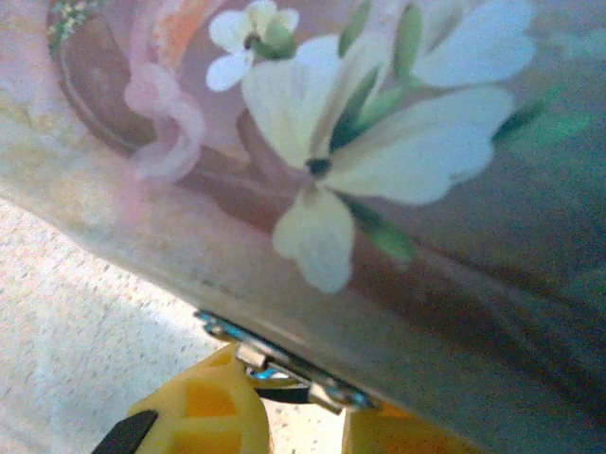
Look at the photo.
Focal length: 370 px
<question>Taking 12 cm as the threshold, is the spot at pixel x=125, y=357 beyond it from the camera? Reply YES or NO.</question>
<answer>YES</answer>
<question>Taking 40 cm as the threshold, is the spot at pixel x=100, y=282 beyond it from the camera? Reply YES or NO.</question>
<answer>NO</answer>
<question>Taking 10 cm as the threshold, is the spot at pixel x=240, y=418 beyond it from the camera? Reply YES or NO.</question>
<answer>NO</answer>
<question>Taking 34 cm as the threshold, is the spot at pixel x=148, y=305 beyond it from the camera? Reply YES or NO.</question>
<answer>NO</answer>
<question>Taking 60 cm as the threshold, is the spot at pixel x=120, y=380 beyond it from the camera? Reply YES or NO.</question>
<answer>NO</answer>
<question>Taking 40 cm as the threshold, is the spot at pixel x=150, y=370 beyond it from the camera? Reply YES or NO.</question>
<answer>NO</answer>
